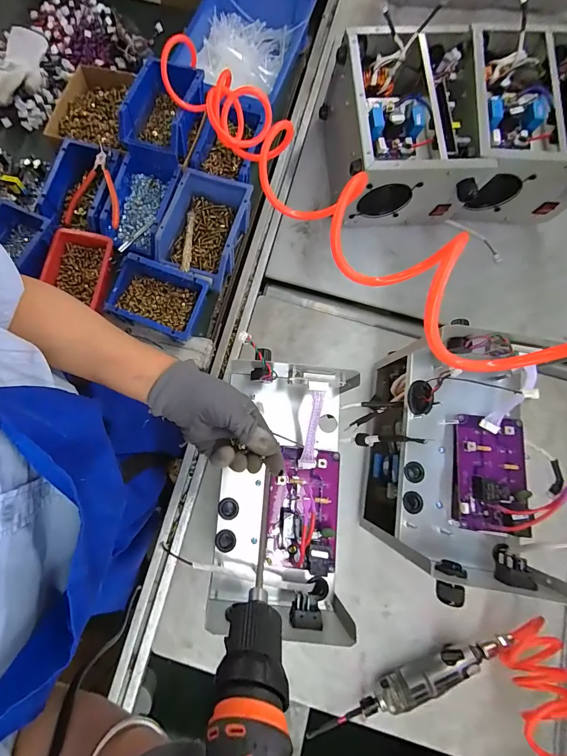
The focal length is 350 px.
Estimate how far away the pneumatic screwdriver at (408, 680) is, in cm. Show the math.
Edge pixels: (306, 736), (512, 638)
True span across the view: about 32.8 cm
Apparent span = sqrt((512 - 306)^2 + (736 - 638)^2) = 228 px
Distance = focal length * true span / apparent span = 350 * 32.8 / 228 = 50.4 cm
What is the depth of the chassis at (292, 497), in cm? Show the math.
Edge pixels: (314, 366), (288, 642)
True span across the view: about 33.5 cm
Apparent span = sqrt((314 - 288)^2 + (642 - 366)^2) = 277 px
Distance = focal length * true span / apparent span = 350 * 33.5 / 277 = 42.3 cm
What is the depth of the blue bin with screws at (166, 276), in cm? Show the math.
Edge pixels: (114, 281), (202, 315)
True span across the view: about 15.1 cm
Apparent span = sqrt((202 - 114)^2 + (315 - 281)^2) = 94 px
Distance = focal length * true span / apparent span = 350 * 15.1 / 94 = 56.2 cm
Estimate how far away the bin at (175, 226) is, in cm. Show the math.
Edge pixels: (250, 184), (211, 288)
True span across the view: about 19.3 cm
Apparent span = sqrt((250 - 211)^2 + (288 - 184)^2) = 111 px
Distance = focal length * true span / apparent span = 350 * 19.3 / 111 = 60.9 cm
